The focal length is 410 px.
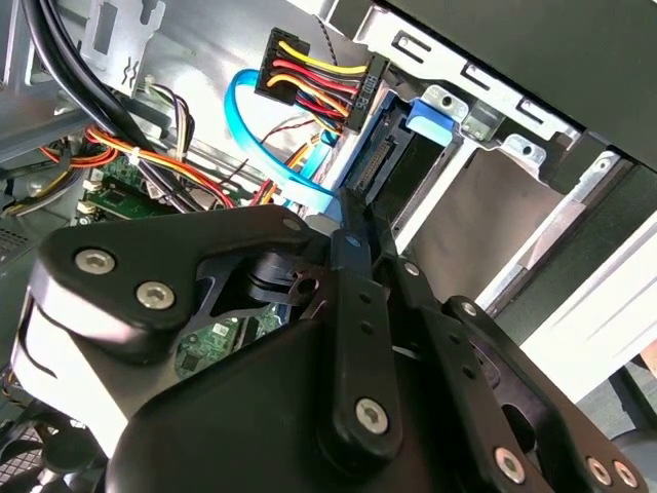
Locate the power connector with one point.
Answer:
[313, 83]

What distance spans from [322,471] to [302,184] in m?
0.107

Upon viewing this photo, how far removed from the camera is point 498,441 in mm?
69

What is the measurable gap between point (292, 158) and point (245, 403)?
0.651 ft

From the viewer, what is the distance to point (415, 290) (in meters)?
0.115

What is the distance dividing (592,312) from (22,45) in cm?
45.7

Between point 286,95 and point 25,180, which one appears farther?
point 25,180

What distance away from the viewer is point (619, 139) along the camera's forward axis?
0.130 m

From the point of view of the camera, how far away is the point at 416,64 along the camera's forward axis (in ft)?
0.416

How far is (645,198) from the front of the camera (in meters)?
0.139

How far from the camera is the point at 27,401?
33.0 centimetres

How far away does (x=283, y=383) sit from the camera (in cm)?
7.2

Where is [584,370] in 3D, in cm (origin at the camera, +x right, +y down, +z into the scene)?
(26.0, 12.7, 40.6)

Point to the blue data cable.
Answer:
(270, 158)

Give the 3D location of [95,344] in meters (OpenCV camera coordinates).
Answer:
(-0.039, 0.017, 0.069)

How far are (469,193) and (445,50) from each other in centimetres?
15.9

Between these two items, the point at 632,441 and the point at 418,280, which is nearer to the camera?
the point at 418,280

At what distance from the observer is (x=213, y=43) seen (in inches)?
10.94

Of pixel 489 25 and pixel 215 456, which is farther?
pixel 489 25
